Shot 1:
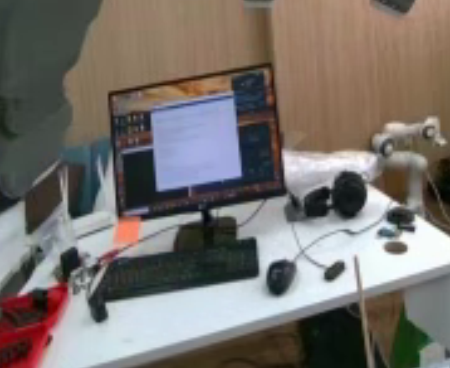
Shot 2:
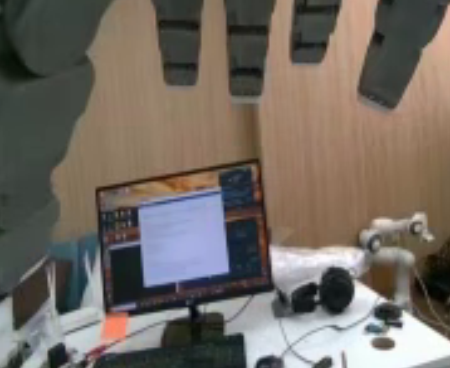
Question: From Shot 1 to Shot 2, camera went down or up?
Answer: up

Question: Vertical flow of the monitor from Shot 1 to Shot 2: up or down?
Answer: down

